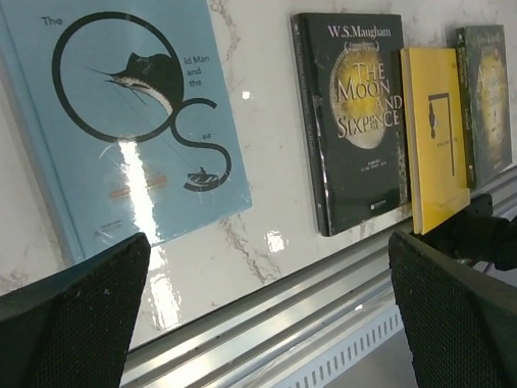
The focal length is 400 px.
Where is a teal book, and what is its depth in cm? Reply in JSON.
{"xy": [100, 26], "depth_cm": 26.8}
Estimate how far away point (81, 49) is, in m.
0.262
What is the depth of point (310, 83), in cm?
37.8
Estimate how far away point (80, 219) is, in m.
0.270
